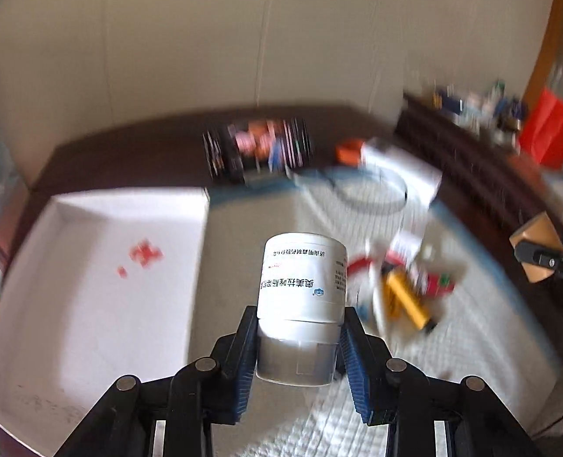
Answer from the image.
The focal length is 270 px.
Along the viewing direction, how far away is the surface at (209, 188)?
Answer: 0.386 metres
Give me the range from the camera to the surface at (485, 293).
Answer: 0.299 metres
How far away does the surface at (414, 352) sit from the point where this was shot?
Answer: 0.235 metres
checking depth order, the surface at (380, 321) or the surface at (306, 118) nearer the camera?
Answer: The surface at (380, 321)
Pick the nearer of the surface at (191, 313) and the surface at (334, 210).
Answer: The surface at (191, 313)
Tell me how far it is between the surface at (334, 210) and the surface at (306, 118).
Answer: 0.355 metres
